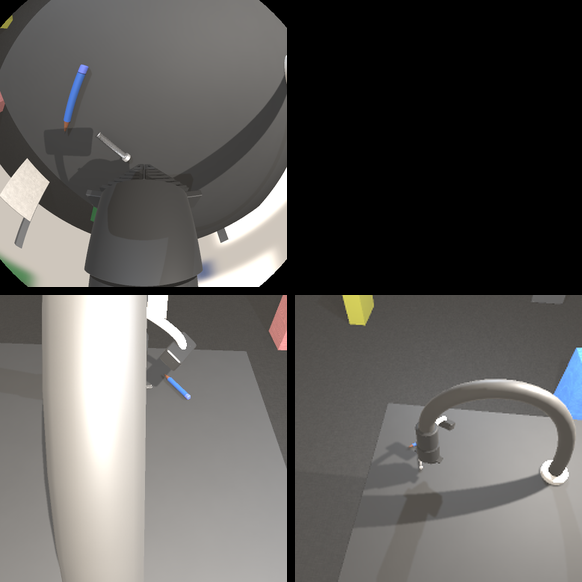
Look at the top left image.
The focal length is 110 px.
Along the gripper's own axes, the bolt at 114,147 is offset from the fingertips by four centimetres to the left, one centimetre up and three centimetres forward.
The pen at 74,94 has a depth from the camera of eleven centimetres.
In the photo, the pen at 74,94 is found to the left of the gripper.
